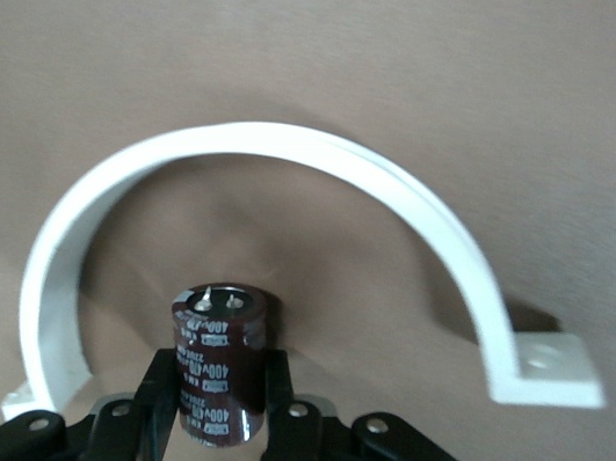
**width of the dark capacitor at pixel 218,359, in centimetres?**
2.7

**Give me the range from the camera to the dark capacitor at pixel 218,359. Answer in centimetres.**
13.4

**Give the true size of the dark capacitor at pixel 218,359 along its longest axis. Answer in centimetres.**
5.2

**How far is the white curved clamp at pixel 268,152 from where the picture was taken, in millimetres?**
121

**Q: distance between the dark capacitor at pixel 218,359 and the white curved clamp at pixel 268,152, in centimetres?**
6.3

